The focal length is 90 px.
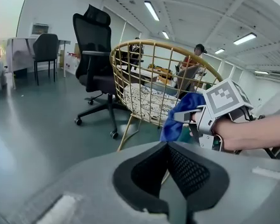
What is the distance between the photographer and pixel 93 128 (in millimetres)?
928

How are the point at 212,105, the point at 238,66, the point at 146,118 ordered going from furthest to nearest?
1. the point at 238,66
2. the point at 146,118
3. the point at 212,105

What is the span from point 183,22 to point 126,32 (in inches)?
105.69

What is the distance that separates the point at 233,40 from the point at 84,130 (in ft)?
16.182

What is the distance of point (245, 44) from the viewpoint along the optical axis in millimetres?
1544

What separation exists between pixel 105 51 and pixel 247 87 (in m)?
7.122

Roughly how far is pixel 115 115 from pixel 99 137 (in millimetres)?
370

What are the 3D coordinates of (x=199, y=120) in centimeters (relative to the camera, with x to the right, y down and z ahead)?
(12.6, 2.2, 18.1)

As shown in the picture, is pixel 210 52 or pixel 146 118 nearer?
pixel 146 118

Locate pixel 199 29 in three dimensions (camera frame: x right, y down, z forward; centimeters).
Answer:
(217.9, -321.6, 241.5)

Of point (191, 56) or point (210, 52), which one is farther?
point (210, 52)

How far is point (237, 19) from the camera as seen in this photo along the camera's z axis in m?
0.850

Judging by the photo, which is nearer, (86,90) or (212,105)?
(212,105)

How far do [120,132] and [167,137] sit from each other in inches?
29.02

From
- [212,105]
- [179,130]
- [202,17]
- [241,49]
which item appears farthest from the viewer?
[241,49]

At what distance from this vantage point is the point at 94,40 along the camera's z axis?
785 mm

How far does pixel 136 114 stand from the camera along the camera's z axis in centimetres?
43.1

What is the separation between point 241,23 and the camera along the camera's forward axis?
79.9 centimetres

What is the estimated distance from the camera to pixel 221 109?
12.6 centimetres

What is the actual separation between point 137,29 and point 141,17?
3.130ft

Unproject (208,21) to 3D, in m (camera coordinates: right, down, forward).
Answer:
(1.973, -2.795, 1.619)

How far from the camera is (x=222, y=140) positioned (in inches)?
5.64

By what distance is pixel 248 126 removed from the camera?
0.330 feet
